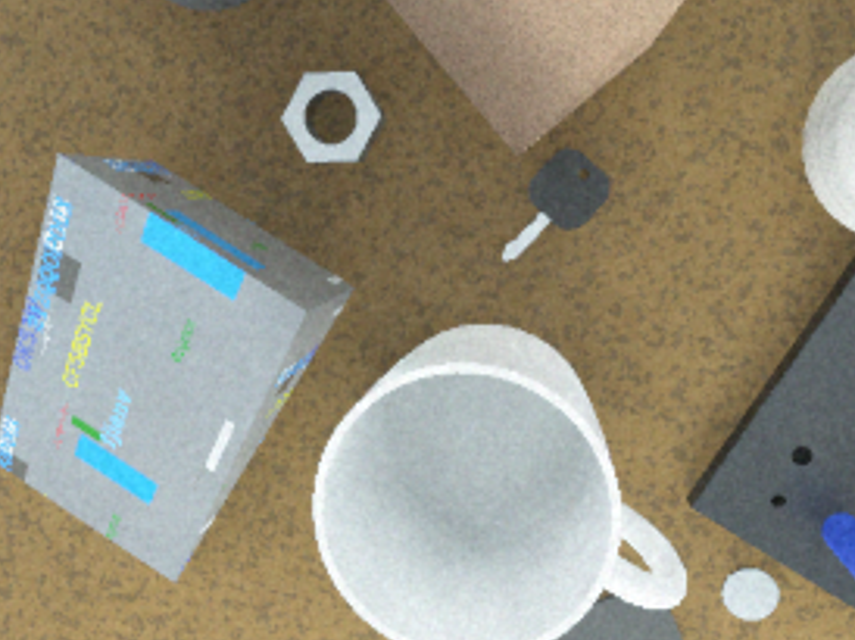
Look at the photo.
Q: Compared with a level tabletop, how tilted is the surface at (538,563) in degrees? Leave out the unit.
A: 89
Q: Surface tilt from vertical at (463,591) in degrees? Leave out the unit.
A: 1
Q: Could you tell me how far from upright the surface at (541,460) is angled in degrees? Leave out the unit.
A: 90
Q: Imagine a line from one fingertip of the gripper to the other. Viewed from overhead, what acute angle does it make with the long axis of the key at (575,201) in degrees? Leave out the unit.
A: 48
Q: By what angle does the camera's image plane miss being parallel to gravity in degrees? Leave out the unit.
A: 81
